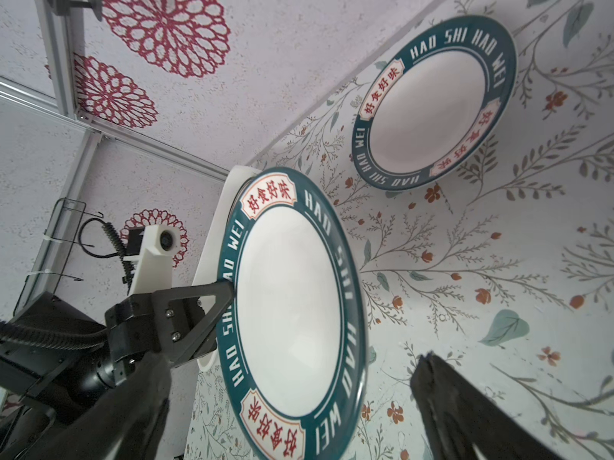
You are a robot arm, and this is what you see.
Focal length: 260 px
Seen from the camera, of the spot at [251, 434] and the spot at [154, 213] the further one is the spot at [154, 213].
The camera is separated from the spot at [186, 409] by 679 millimetres.
The depth of the spot at [486, 401] is 73 millimetres.
The depth of the spot at [193, 433] is 586 millimetres.
The camera is separated from the spot at [460, 107] by 257 millimetres.
The estimated depth of the spot at [154, 426] from the camera is 83 millimetres.
